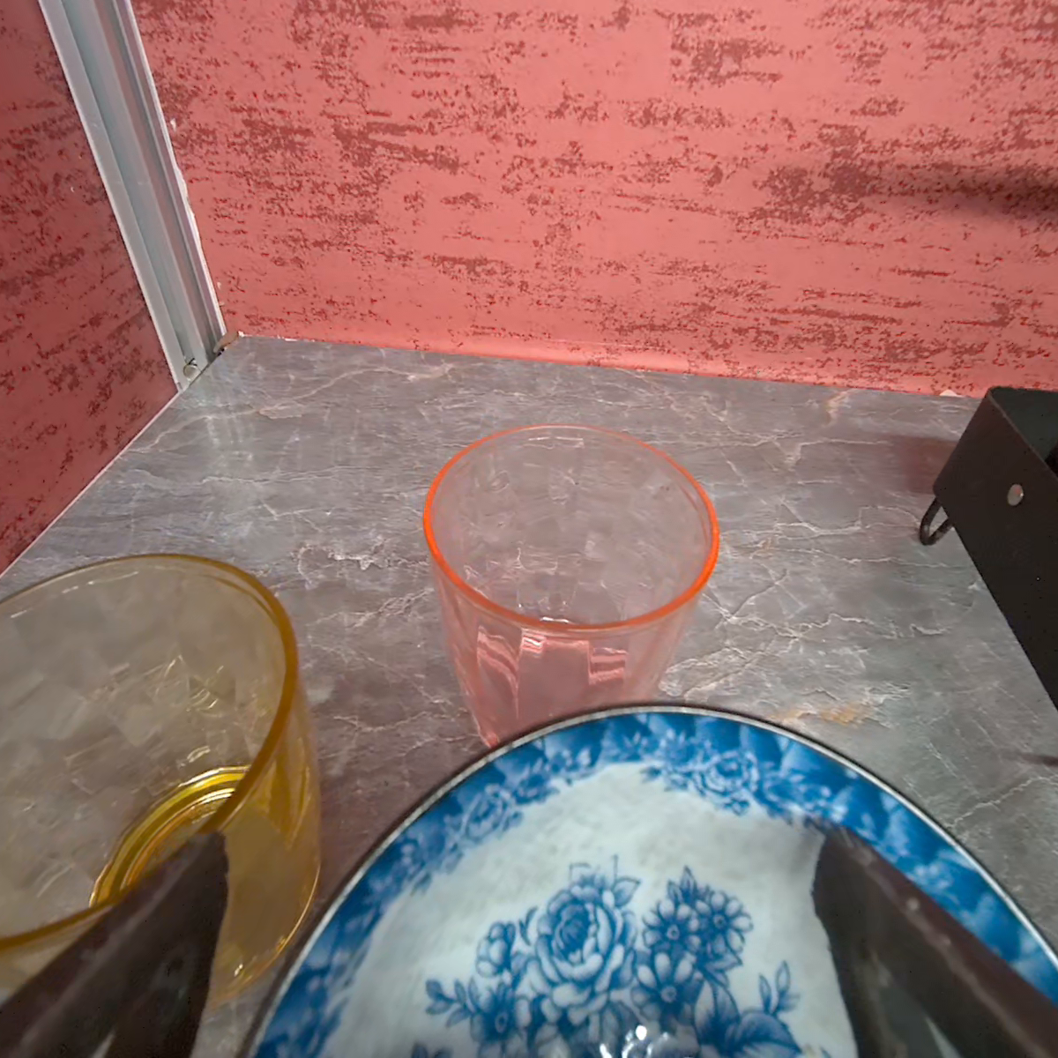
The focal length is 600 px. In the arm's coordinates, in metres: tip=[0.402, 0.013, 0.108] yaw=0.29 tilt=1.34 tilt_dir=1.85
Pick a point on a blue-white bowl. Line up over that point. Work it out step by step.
Blue-white bowl: at (547, 846)
Where the gripper would land: (513, 894)
Error right in the picture ≈ 0.005 m
Error up in the picture ≈ 0.008 m
Picture right, in the arm's axes = (cos(yaw), sin(yaw)) = (cos(0.29), sin(0.29)) = (0.958, 0.286)
Picture up, in the arm's axes = (-sin(yaw), cos(yaw)) = (-0.286, 0.958)
Move = error right × picture right + error up × picture up = 0.005 × (0.958, 0.286) + 0.008 × (-0.286, 0.958) = (0.003, 0.009) m
Target = tip + move = (0.402, 0.013) + (0.003, 0.009) = (0.405, 0.022) m
Distance to move = √(0.003² + 0.009²) = 0.009 m
Lined up before moving (within 0.02 m)? 0.009 < 0.02, so yes
